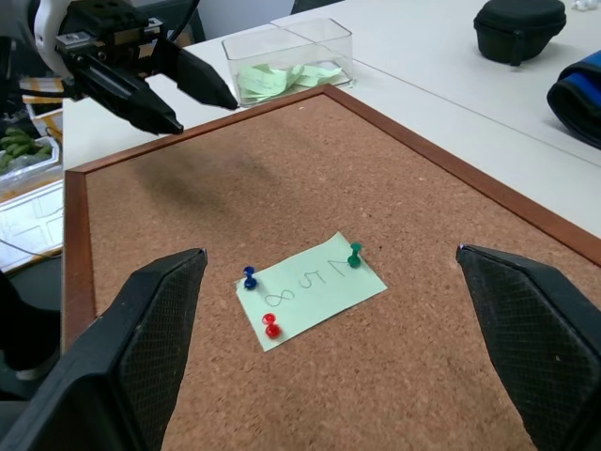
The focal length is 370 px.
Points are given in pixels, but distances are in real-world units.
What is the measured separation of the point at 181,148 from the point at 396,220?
0.226 metres

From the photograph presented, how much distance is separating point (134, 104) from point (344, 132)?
0.183 meters

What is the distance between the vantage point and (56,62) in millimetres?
255

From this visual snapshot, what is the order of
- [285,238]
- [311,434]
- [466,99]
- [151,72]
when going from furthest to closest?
[466,99], [151,72], [285,238], [311,434]

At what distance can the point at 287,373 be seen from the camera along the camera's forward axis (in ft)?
0.587

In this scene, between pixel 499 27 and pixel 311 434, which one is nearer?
pixel 311 434

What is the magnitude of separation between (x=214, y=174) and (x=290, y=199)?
81 millimetres

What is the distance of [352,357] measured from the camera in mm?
181

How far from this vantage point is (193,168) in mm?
333

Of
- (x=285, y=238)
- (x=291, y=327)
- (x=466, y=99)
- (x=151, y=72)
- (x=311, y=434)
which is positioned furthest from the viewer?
(x=466, y=99)

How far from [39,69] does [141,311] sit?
0.302m

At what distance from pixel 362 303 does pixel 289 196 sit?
0.362 feet

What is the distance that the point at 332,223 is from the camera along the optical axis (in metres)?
0.255

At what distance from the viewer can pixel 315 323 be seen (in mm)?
197

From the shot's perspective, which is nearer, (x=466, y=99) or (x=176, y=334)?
(x=176, y=334)

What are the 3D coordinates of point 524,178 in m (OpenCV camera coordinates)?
(0.182, -0.038, 0.290)

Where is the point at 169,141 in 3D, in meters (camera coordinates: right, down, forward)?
(-0.129, -0.087, 0.379)

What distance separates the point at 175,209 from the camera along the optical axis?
290 millimetres

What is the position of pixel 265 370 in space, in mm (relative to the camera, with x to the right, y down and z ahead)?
(-14, 71, 181)

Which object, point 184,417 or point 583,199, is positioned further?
point 583,199

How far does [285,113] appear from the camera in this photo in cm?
39.3

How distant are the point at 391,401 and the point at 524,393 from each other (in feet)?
0.329

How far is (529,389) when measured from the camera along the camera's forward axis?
71 mm
